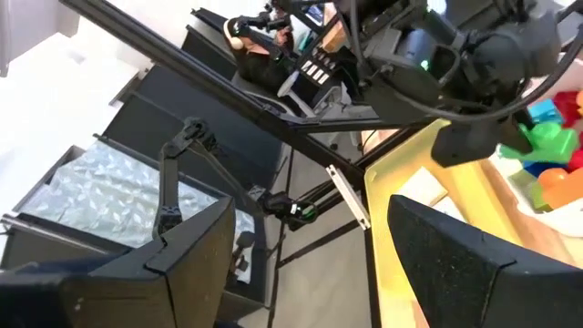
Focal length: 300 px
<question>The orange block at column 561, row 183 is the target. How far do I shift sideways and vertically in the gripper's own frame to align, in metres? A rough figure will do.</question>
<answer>right 0.28, down 0.08</answer>
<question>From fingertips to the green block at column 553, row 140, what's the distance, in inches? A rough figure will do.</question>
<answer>14</answer>
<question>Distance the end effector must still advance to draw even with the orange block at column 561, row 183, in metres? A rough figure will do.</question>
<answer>0.19</answer>
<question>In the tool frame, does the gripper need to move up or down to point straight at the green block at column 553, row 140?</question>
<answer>down</answer>
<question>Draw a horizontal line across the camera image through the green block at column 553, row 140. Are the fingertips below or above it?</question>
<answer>below</answer>
